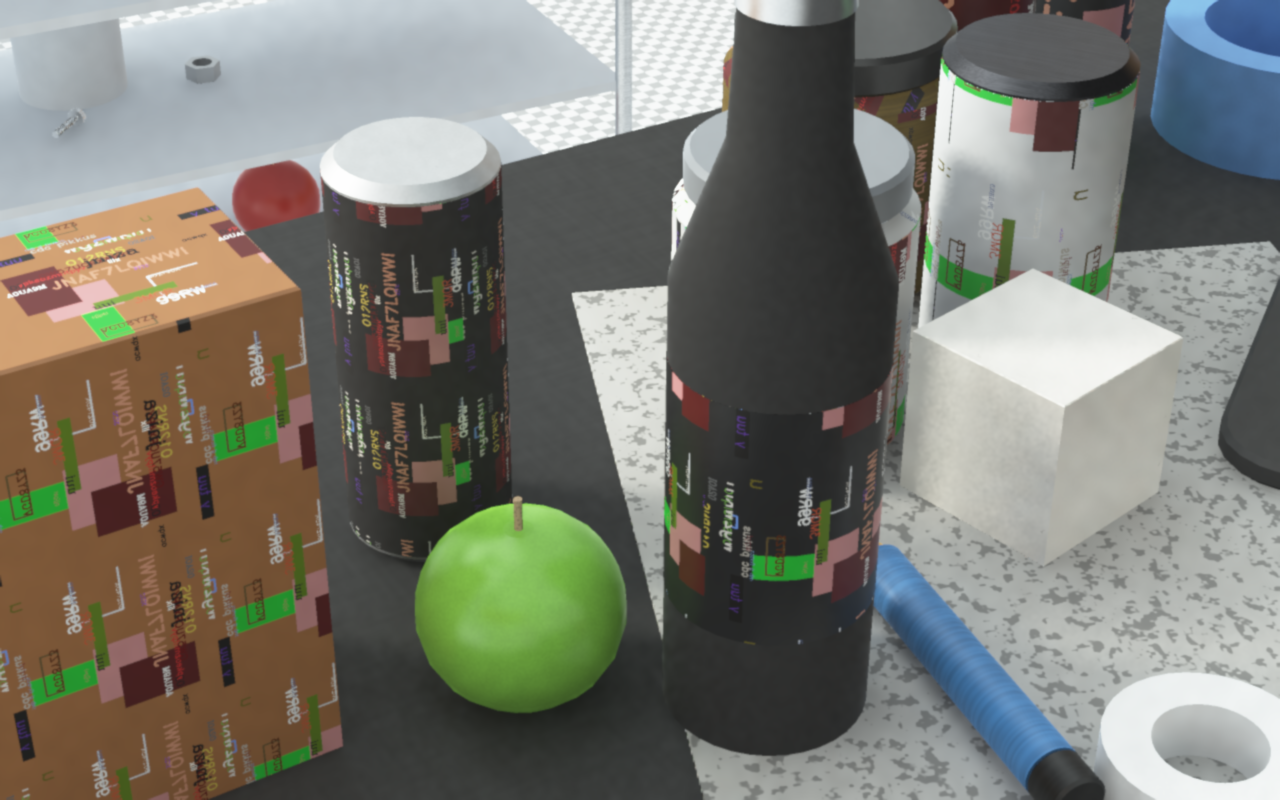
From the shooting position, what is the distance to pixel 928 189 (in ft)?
2.62

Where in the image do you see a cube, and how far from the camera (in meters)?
(1038,413), 0.662 meters

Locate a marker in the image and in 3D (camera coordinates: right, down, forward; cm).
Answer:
[980, 685], at (9.6, 8.1, 61.2)

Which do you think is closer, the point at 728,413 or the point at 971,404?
the point at 728,413

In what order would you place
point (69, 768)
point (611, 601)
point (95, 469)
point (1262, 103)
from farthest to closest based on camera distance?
point (1262, 103), point (611, 601), point (69, 768), point (95, 469)

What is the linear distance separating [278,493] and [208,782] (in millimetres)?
91

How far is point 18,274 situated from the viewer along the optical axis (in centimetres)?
53.7

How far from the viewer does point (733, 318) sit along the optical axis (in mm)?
538

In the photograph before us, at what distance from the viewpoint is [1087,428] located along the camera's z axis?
668 millimetres

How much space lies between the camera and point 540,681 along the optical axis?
0.60m

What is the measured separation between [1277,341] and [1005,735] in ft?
0.83

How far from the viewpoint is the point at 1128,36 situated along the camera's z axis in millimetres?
908

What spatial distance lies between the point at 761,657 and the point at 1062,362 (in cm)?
15.2

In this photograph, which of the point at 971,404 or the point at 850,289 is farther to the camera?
the point at 971,404

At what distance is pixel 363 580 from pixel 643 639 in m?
0.09

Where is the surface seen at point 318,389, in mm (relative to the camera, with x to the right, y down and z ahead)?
(-115, -4, 773)

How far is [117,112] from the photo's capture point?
1785 mm

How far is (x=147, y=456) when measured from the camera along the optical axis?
53.1 cm

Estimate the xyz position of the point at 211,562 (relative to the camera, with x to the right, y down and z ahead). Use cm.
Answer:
(-11.0, 4.2, 55.7)
